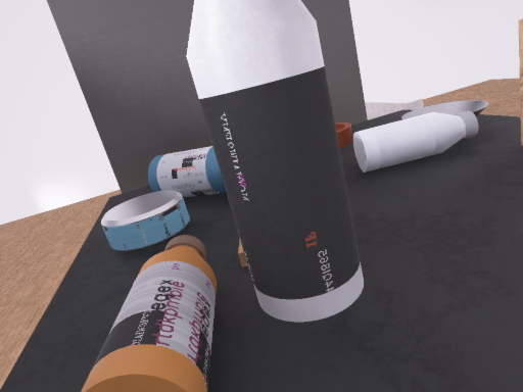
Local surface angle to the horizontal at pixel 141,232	90 deg
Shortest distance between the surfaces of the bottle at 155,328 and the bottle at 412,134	20.9 centimetres
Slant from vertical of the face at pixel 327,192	0 deg
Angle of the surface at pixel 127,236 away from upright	0 deg
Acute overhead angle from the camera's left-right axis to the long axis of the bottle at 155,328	86 deg
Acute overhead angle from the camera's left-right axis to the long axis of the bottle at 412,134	3 deg
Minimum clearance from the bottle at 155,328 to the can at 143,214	9.2 centimetres
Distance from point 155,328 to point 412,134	33.1 centimetres
